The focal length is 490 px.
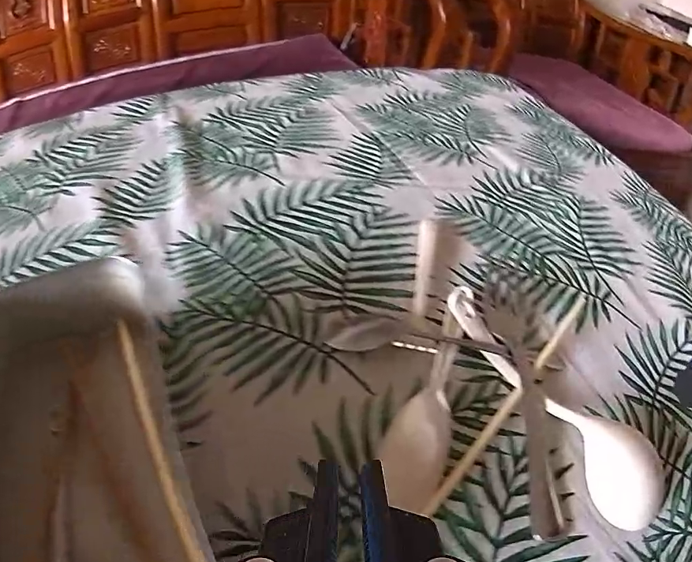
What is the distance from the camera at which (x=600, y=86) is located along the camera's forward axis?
113.5cm

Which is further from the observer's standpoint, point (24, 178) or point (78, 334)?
point (24, 178)

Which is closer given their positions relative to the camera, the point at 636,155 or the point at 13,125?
the point at 13,125

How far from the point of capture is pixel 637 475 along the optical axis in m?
0.19

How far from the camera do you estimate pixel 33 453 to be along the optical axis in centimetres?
20.2

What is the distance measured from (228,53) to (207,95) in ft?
1.98

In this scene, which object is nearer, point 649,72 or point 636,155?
point 636,155

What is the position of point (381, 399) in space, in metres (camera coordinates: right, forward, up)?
(0.018, 0.246, -0.061)

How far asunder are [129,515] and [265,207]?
24.7 cm

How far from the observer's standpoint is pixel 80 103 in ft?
2.79

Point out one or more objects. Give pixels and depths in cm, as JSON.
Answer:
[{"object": "smaller white spoon", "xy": [419, 430], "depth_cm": 21.6}, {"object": "wooden chopstick", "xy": [508, 409], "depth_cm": 23.6}, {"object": "white organizer tray", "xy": [52, 308], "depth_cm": 23.5}, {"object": "large white spoon", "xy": [620, 473], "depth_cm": 19.5}]

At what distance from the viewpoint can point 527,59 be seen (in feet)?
3.87

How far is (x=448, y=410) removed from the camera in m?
0.23

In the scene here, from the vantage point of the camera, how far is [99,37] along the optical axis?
978mm

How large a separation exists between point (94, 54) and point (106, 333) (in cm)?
106.9

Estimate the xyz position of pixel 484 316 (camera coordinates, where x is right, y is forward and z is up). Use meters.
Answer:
(0.084, 0.288, -0.020)

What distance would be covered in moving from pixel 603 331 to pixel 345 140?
0.30 m

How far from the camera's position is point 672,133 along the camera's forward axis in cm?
96.0
